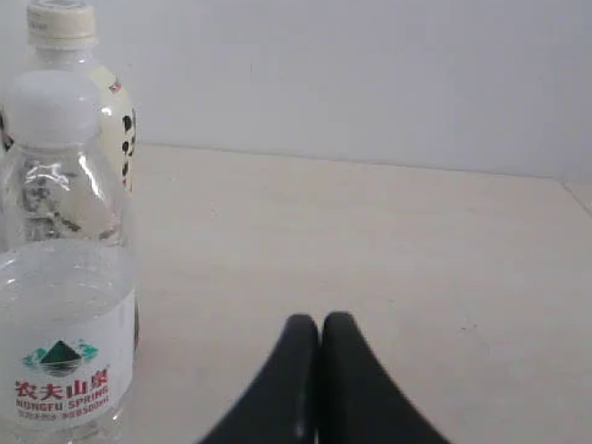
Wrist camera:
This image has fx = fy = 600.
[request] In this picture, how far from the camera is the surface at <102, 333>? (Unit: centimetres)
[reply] 25.8 cm.
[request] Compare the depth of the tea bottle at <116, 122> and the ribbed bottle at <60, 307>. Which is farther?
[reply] The tea bottle.
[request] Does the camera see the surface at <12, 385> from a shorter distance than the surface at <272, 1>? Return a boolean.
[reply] True
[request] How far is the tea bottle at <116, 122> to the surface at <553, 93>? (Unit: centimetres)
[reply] 52.0 cm.
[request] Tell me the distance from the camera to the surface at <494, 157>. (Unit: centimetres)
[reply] 69.5 cm.
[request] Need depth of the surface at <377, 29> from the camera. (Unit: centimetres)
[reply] 61.9 cm.
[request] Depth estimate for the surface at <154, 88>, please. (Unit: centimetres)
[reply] 65.3 cm.
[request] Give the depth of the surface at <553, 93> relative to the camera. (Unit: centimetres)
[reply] 65.4 cm.
